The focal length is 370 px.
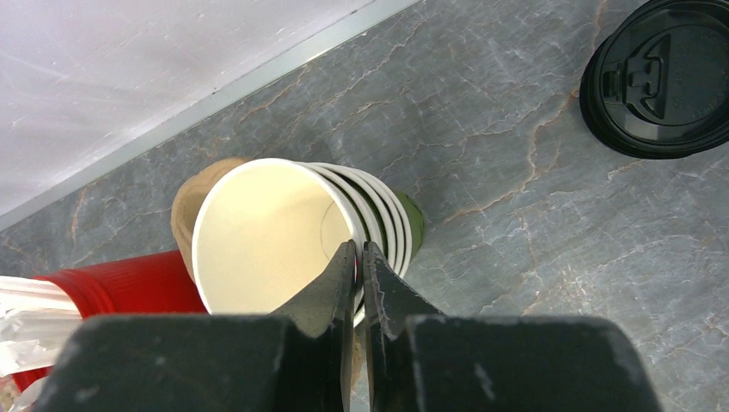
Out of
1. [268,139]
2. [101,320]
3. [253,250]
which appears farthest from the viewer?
[268,139]

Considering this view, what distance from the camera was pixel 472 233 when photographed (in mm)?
303

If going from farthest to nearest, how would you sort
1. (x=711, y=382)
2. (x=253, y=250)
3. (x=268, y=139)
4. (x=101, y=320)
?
(x=268, y=139)
(x=711, y=382)
(x=253, y=250)
(x=101, y=320)

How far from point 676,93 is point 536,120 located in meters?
0.08

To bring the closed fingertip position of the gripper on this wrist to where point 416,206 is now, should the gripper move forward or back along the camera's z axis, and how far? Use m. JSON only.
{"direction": "forward", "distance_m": 0.165}

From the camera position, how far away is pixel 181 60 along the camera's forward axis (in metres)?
0.34

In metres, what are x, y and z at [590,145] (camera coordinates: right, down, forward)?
(0.167, -0.046, 0.271)

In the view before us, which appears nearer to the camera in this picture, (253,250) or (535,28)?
(253,250)

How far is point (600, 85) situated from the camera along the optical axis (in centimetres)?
23.4

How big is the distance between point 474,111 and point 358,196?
179 millimetres

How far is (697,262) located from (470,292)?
0.501ft

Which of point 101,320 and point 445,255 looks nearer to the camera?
point 101,320

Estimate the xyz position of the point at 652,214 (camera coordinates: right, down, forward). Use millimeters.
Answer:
(204, 5, 259)

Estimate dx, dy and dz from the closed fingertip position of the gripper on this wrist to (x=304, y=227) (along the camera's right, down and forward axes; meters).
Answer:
(-0.031, -0.005, 0.059)

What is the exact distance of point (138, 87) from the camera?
1.195ft

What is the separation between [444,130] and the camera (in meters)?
0.31

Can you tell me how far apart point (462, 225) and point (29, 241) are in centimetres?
59.8

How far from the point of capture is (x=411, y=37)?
1.041 feet

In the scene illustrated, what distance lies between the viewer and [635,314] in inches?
10.39

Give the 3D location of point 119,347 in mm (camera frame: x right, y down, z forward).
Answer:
(-21, 12, 32)

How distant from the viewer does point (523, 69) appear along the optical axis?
0.29 m

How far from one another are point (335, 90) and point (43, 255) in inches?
19.10

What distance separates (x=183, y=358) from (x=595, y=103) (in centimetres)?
27.7

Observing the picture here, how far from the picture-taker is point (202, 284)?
0.567 feet

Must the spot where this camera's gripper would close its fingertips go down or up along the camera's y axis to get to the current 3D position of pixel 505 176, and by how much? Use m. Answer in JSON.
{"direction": "up", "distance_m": 0.041}

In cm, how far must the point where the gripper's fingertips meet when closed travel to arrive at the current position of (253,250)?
6.9

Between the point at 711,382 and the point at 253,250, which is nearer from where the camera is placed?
the point at 253,250
